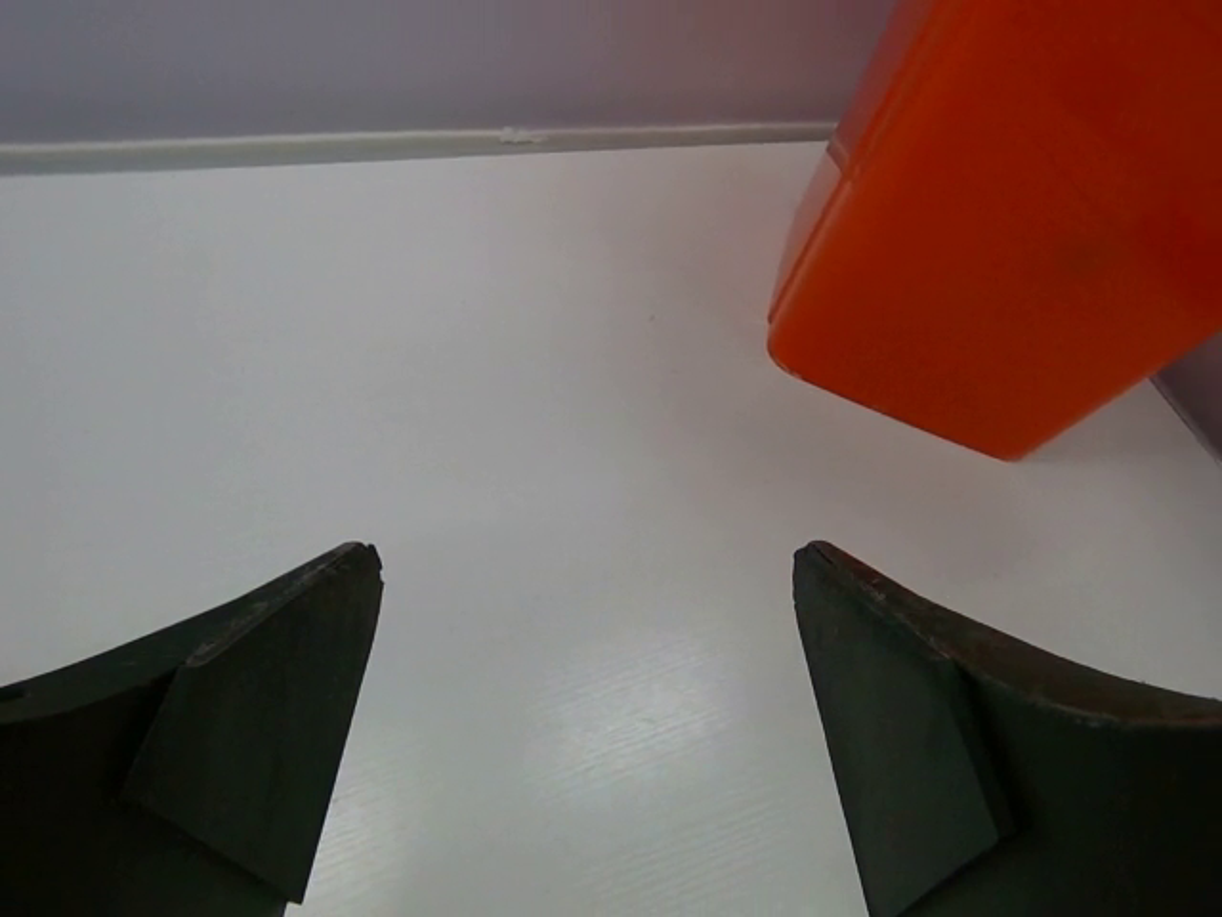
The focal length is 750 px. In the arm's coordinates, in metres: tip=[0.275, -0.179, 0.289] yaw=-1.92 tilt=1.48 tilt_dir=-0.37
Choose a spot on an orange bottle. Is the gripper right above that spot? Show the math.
Orange bottle: pixel (1003, 256)
Going straight down, the gripper lands at: (485, 797)
Gap right in the image ≈ 0.267 m
Gap up in the image ≈ 0.280 m
Image right, in the arm's axes = (cos(yaw), sin(yaw)) = (cos(-1.92), sin(-1.92)) = (-0.342, -0.940)
Image up, in the arm's axes = (-sin(yaw), cos(yaw)) = (0.940, -0.342)
Move = gap right * image right + gap up * image up = 0.267 * (-0.342, -0.940) + 0.280 * (0.940, -0.342) = (0.172, -0.347) m
Goal = tip + move = (0.275, -0.179) + (0.172, -0.347) = (0.447, -0.526) m
Length of the move = sqrt(0.172^2 + (-0.347)^2) = 0.387 m
Lined up (within 0.02 m)? 0.387 >= 0.02, so no
